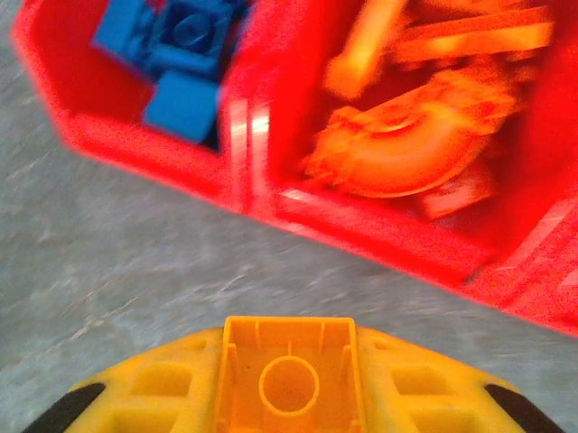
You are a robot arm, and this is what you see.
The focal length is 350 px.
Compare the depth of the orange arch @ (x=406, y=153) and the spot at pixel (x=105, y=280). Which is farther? The spot at pixel (x=105, y=280).
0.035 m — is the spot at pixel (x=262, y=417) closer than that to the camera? No.
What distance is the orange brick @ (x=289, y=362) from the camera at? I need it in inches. Roughly 3.1 in.
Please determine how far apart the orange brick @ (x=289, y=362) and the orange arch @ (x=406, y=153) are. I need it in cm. Roughly 11.4 cm.
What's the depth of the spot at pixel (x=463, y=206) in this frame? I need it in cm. Roughly 17.0 cm.
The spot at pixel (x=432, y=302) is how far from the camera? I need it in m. Roughly 0.182 m.
